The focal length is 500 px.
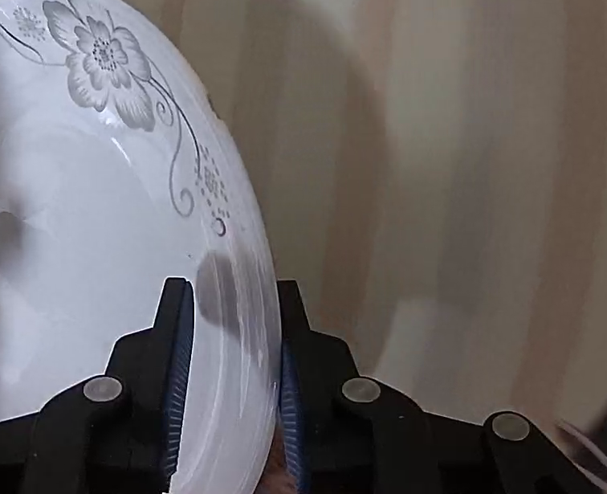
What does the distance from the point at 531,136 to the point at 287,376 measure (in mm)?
87

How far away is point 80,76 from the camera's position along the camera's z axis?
146mm

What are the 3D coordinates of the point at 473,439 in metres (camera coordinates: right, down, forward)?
(0.030, 0.034, 0.079)

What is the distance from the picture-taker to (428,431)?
2.95 inches

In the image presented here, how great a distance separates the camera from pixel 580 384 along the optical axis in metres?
0.122

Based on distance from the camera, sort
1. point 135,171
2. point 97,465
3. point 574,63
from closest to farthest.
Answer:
point 97,465, point 574,63, point 135,171

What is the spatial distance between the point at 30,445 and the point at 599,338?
0.440 ft

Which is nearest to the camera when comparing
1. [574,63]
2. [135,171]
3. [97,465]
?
[97,465]

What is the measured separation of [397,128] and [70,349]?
13.8cm

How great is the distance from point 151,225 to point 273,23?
0.075 meters

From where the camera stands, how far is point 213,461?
0.130m

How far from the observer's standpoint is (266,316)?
107 millimetres

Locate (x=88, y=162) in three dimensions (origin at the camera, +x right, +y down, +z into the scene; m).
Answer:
(-0.074, -0.028, 0.159)

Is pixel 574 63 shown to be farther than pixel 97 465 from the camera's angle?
Yes

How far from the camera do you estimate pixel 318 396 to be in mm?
85

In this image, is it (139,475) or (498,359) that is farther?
(498,359)

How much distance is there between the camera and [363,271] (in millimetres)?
145

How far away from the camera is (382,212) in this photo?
0.141m

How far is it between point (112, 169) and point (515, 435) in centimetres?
14.0

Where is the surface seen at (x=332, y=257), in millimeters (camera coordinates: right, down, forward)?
(8, 3, 148)

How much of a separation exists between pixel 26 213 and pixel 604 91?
0.202 m

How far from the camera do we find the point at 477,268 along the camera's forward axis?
0.132 metres
